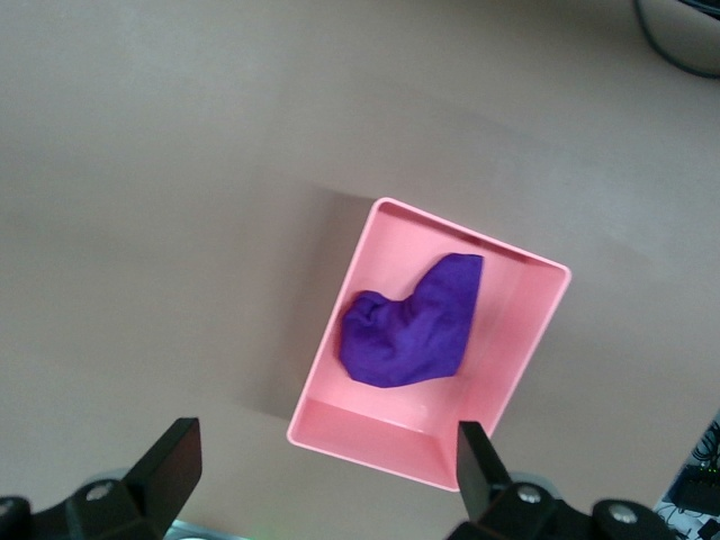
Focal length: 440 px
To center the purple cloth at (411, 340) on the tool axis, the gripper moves 79 millimetres right and 80 millimetres down.
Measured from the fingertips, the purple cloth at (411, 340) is 426 millimetres away.
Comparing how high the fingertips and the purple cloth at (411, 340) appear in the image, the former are lower.
